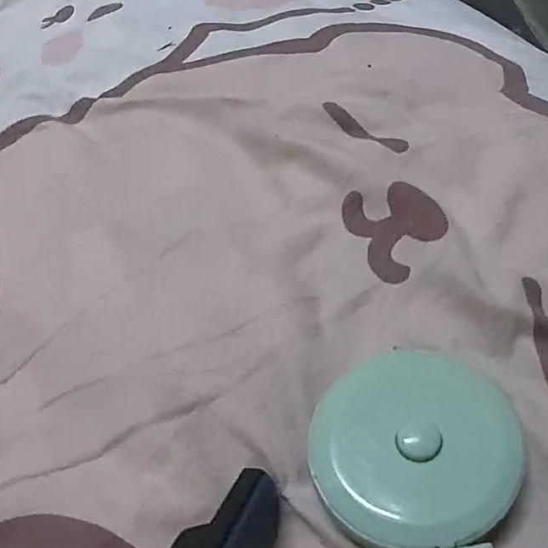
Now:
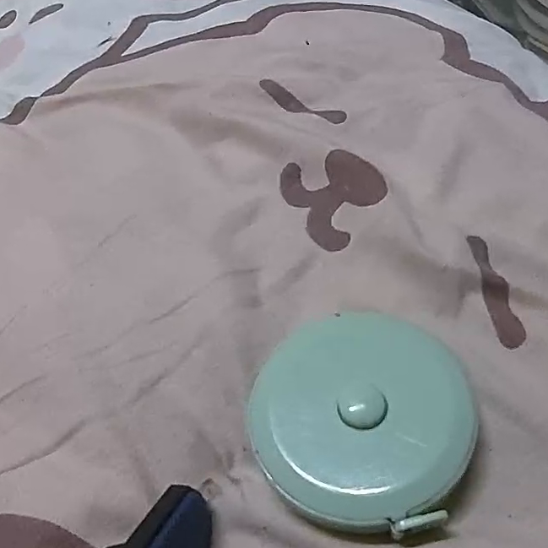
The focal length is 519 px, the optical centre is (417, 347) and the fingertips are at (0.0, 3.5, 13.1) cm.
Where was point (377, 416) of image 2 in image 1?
[431, 450]
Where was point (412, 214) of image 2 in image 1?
[471, 253]
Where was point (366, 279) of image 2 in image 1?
[424, 316]
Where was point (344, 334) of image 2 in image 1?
[404, 370]
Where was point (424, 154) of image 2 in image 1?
[483, 193]
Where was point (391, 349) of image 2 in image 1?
[448, 387]
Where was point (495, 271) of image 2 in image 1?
[546, 315]
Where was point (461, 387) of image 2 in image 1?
[513, 428]
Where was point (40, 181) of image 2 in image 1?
[98, 186]
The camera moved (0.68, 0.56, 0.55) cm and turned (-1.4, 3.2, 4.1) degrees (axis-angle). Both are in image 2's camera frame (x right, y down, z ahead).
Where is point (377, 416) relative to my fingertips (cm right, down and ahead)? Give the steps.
Match in image 1: (431, 450)
Lens distortion: small
Corrected for the turn = (431, 450) rotated by (1.4, -3.2, -4.1) degrees = (409, 437)
Shift in x = 409 - 377 = 32 px
Pixels from centre = 409 - 417 = -8 px
Depth = (focal length * move right - pixels from centre * move ahead) / shift = (519 * 0.68 - (-8) * 0.55) / 32 = (352.92 - (-4.4)) / 32 = 357.32 / 32 = 11.2 cm
Right of the camera = (x - centre x) * depth / focal length = (377 - 417) * 11.2 / 519 = -0.9 cm
Down from the camera = (y - centre y) * depth / focal length = (416 - 347) * 11.2 / 519 = 1.5 cm
Offset = (right, down, depth) - fingertips = (-0.9, 1.5, 11.2) - (0.0, 3.5, 13.1) = (-0.9, -2.0, -1.9) cm
Would the fingertips close on that exact spot? no
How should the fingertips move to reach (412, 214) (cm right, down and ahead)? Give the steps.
Match in image 1: (471, 253)
Lens distortion: small
Corrected for the turn = (471, 253) rotated by (1.4, -3.2, -4.1) degrees = (435, 238)
Shift in y = 238 - 214 = 24 px
Pixels from centre = 238 - 347 = -109 px
Depth = (focal length * move down - pixels from centre * move ahead) / shift = (519 * 0.56 - (-109) * 0.55) / 24 = (290.64 - (-59.95)) / 24 = 350.59 / 24 = 14.6 cm
Right of the camera: about -0.1 cm
Down from the camera: about -3.9 cm
Offset = (right, down, depth) - fingertips = (-0.1, -3.9, 14.6) - (0.0, 3.5, 13.1) = (-0.1, -7.4, 1.5) cm
Would the fingertips close on that exact spot? no
